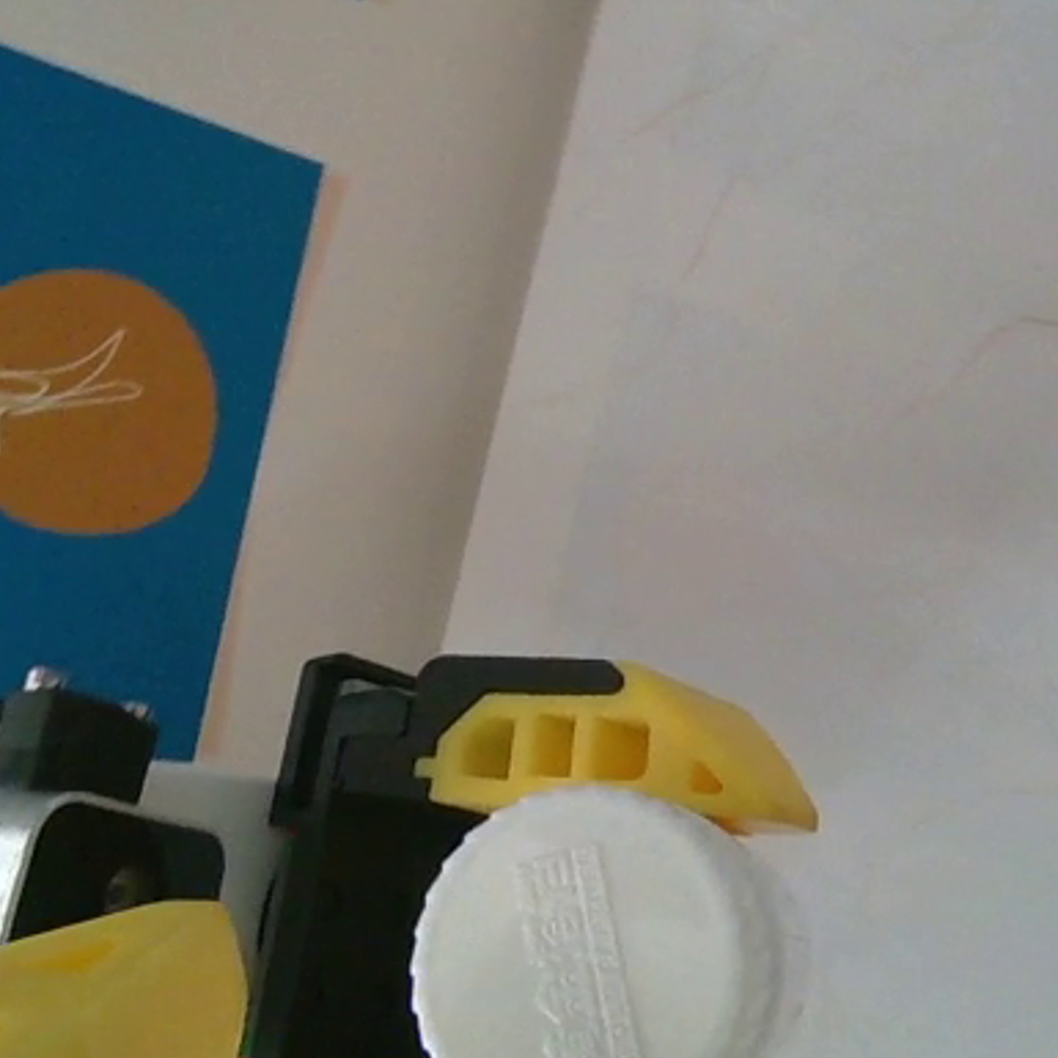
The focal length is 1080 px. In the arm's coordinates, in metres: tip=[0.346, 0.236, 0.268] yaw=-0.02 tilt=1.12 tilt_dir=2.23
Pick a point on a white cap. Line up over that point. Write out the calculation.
White cap: pixel (605, 943)
Going straight down, the gripper lands: right of the image
Gap right in the image ≈ -0.029 m
Gap up in the image ≈ 0.000 m
Image right, in the arm's axes = (cos(yaw), sin(yaw)) = (cos(-0.02), sin(-0.02)) = (1.000, -0.020)
Image up, in the arm's axes = (-sin(yaw), cos(yaw)) = (0.020, 1.000)
Move = gap right × image right + gap up × image up = -0.029 × (1.000, -0.020) + 0.000 × (0.020, 1.000) = (-0.029, 0.001) m
Target = tip + move = (0.346, 0.236) + (-0.029, 0.001) = (0.317, 0.237) m
Length of the move = √((-0.029)² + 0.001²) = 0.029 m
Lined up to begin with (within 0.02 m)? 0.029 ≥ 0.02, so no
